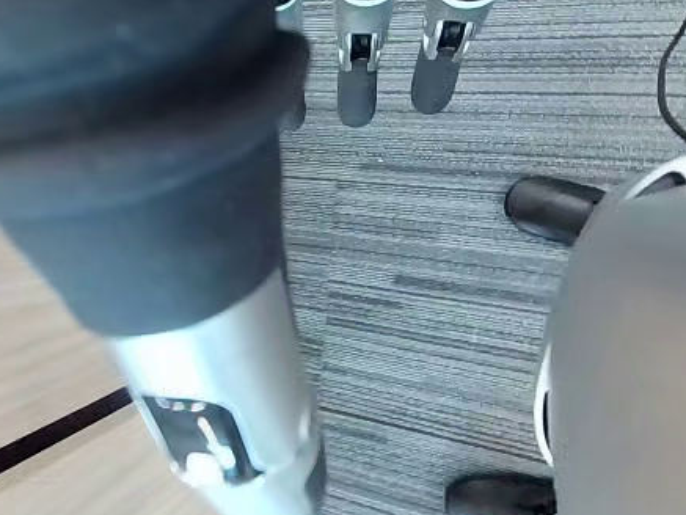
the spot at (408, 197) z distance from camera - 59.7 cm
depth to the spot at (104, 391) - 40.0 cm
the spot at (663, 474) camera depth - 14.0 cm
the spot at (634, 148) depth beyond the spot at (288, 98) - 47.8 cm
